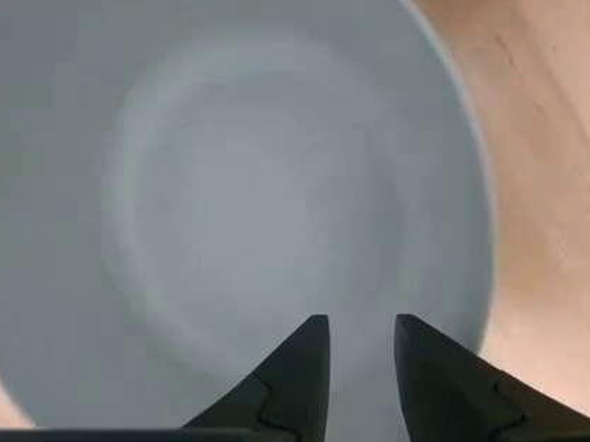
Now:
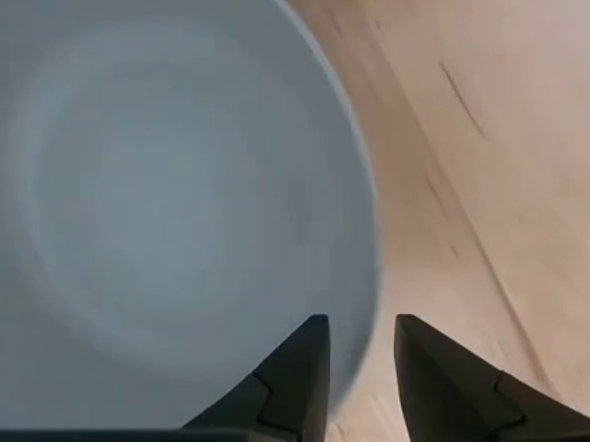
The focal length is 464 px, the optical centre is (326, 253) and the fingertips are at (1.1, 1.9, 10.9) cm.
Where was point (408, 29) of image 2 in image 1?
[589, 51]
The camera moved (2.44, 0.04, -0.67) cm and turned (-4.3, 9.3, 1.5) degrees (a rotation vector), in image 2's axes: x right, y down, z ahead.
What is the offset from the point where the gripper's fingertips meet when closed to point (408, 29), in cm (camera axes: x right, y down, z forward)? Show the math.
Match in image 1: (589, 51)
Lens distortion: small
With the camera's turn undone = (589, 51) rotated by (4.3, -9.3, -1.5) degrees = (499, 19)
Disparity in x = 499 - 408 = 91 px
Pixels from centre = 499 - 326 = 173 px
Depth = (focal length × move right - pixels from centre × move ahead) / disparity = (464 × 2.44 - 173 × (-0.67)) / 91 = (1132.16 - (-115.91)) / 91 = 1248.07 / 91 = 13.7 cm
Right of the camera = (x - centre x) × depth / focal length = (408 - 326) × 13.7 / 464 = 2.4 cm
Down from the camera = (y - centre y) × depth / focal length = (29 - 253) × 13.7 / 464 = -6.6 cm
From the fingertips = (right, down, depth) - fingertips = (2.4, -6.6, 13.7) - (1.1, 1.9, 10.9) = (1.3, -8.5, 2.8) cm
Would closing now pinch that exact spot? no
